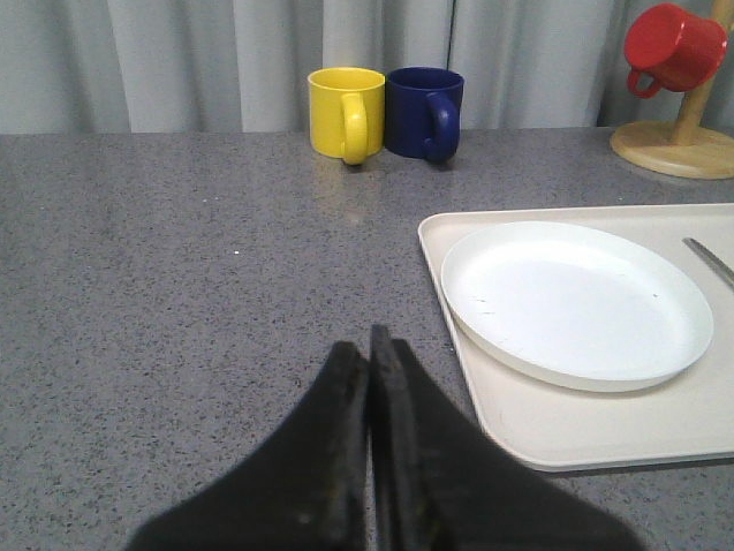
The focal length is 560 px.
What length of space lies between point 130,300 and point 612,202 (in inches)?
17.74

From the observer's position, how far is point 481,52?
2.176 ft

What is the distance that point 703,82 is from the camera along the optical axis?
0.56m

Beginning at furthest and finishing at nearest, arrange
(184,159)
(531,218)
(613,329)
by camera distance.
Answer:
(184,159), (531,218), (613,329)

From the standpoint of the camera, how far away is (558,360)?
37.5 cm

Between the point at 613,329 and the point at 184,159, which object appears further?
the point at 184,159

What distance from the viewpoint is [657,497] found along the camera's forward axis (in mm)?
297

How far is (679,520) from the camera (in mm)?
287

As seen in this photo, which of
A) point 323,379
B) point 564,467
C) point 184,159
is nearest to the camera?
point 323,379

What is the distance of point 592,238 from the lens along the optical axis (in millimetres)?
478

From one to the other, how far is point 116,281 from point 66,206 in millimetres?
150

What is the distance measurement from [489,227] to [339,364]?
39.6 centimetres

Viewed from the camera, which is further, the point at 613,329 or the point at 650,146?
the point at 650,146

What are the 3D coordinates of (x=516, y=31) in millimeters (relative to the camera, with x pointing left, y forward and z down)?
(-178, 664, -290)

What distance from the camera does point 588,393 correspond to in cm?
35.2

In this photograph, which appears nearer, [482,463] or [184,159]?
[482,463]

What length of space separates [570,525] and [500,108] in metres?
0.72

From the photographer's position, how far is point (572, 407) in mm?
344

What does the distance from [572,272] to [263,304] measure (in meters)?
0.24

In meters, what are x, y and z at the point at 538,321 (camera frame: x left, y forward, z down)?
(-0.122, 0.406, 0.032)

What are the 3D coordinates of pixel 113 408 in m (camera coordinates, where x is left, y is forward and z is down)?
(0.149, 0.339, 0.078)

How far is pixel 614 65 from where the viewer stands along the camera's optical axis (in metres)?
0.70

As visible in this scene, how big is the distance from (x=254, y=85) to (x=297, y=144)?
0.09 m
